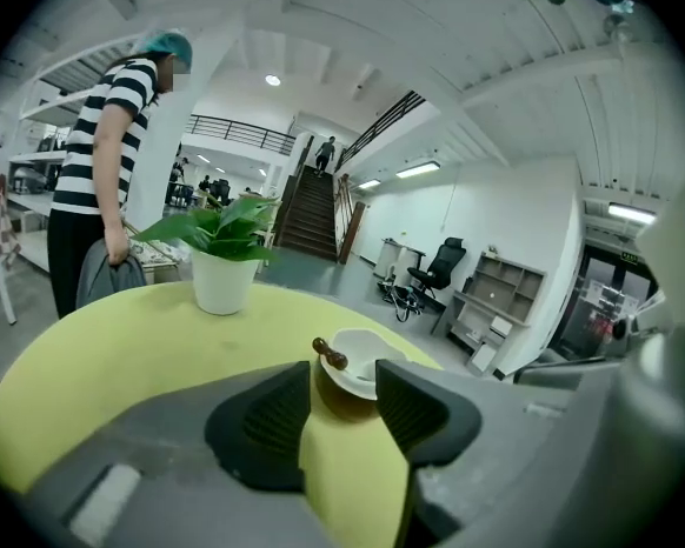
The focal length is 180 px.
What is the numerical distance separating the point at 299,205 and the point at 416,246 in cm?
273.9

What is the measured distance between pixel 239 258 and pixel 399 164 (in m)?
3.78

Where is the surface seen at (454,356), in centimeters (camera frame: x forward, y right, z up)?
(171.0, 125.8, -93.2)

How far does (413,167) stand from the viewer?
2593 millimetres

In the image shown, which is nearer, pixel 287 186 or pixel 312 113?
pixel 287 186

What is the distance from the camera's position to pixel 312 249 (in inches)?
126.21

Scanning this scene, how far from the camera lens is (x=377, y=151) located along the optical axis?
9.109 feet

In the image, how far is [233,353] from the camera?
18.7 centimetres

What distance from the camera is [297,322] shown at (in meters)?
0.30

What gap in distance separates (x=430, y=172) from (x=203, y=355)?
4065mm

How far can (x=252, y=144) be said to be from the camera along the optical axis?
195.64 inches

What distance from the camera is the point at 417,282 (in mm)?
2643

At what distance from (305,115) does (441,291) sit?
7258mm

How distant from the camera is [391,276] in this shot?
10.181 ft

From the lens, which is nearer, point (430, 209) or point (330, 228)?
point (430, 209)

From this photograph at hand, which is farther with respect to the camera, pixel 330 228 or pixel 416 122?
pixel 330 228

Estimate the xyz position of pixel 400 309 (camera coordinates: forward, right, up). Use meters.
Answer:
(1.879, 0.637, -0.394)

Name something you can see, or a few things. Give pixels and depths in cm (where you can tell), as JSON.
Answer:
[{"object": "cup", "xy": [361, 363], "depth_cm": 19.4}, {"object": "spoon handle", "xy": [328, 352]}]
